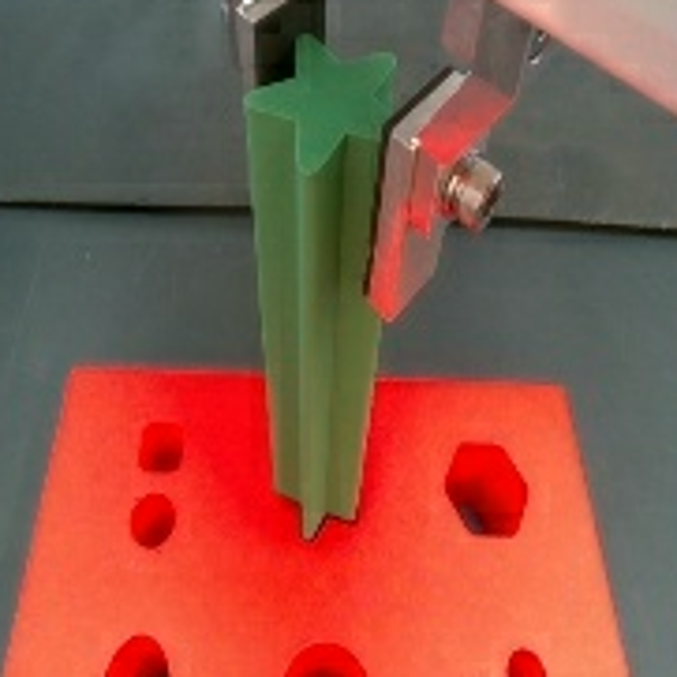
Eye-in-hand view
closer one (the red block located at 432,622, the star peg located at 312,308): star peg
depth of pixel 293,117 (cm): 12.6
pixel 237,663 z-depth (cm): 21.4
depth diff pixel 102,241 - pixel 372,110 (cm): 23.8
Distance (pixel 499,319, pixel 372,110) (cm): 25.3
